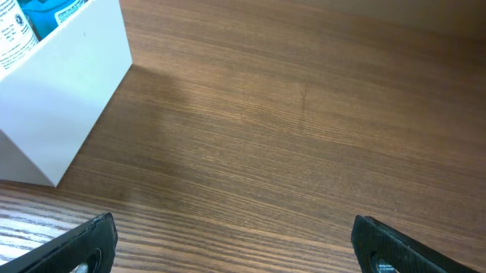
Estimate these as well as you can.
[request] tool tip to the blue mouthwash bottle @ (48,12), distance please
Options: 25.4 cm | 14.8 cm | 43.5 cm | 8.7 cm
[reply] 25.4 cm
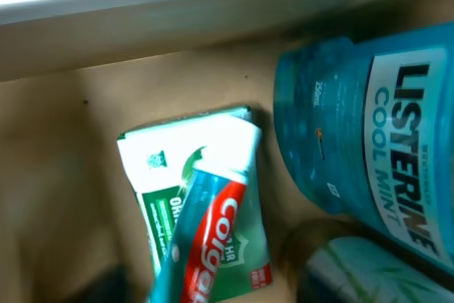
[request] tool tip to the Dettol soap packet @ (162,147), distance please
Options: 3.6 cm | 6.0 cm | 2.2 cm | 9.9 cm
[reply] 6.0 cm
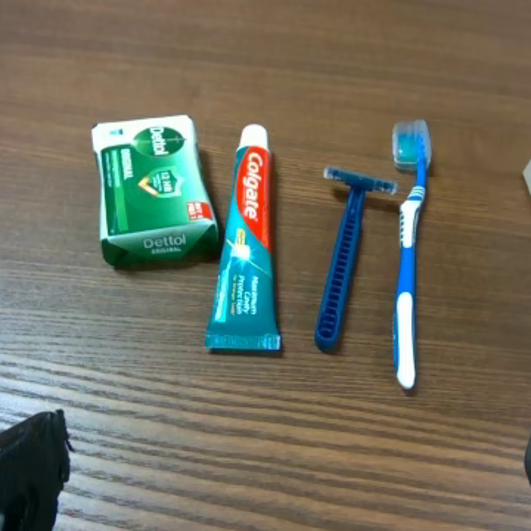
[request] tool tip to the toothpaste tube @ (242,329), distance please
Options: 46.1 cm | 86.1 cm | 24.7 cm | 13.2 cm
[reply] 13.2 cm
